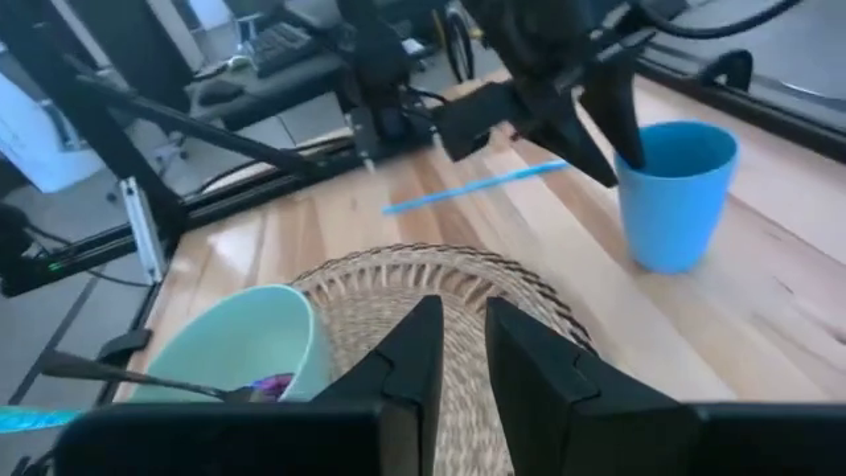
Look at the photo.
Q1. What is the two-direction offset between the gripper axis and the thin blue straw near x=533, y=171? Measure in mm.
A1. 119 mm right / 52 mm down.

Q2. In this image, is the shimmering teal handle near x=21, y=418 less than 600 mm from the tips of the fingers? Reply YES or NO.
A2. YES.

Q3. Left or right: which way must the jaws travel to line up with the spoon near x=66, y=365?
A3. Left.

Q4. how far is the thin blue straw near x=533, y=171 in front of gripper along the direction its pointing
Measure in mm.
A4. 429 mm.

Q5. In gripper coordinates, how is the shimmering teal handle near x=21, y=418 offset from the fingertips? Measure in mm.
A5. 278 mm left / 153 mm down / 124 mm forward.

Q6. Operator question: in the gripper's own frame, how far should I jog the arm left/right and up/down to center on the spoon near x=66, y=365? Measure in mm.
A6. 284 mm left / 147 mm down.

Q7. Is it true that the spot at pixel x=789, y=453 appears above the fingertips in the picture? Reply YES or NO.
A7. NO.

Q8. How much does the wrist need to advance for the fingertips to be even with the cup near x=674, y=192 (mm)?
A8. 187 mm.

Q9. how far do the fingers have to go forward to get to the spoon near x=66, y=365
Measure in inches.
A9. 6.7 in.

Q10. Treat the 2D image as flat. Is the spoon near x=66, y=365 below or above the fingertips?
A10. Below.

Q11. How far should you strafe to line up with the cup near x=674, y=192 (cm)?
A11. 15.7 cm right.

